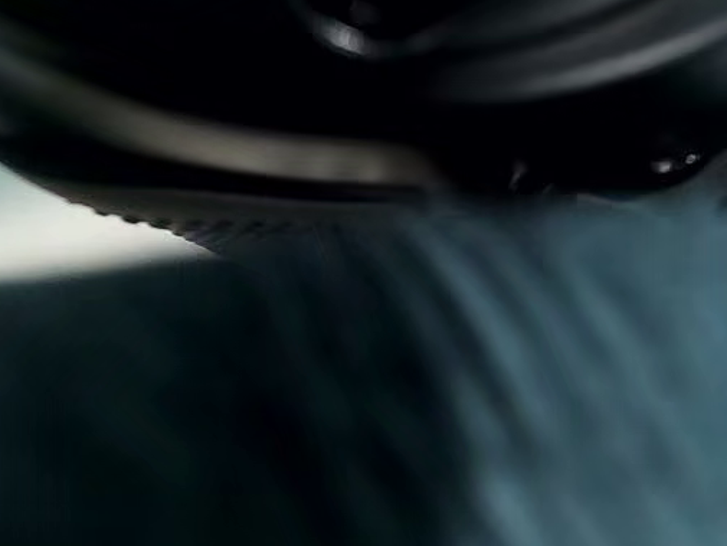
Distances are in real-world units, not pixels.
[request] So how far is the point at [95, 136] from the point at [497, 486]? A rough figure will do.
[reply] 0.07 m
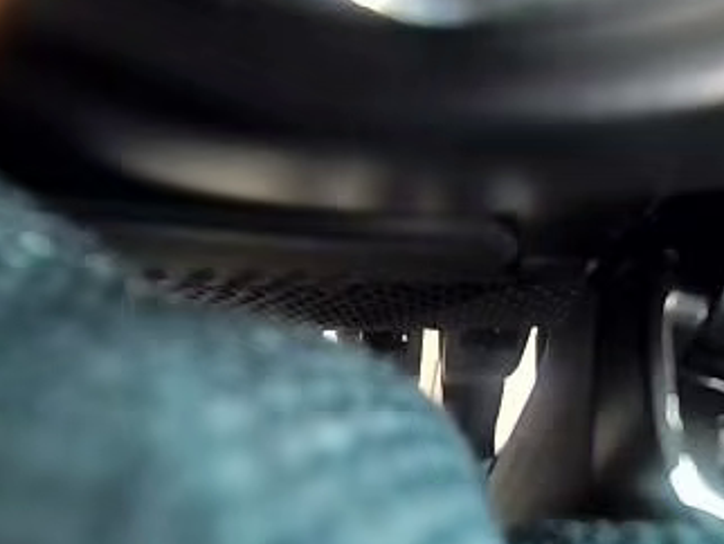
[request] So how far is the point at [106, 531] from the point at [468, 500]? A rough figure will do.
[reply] 0.02 m
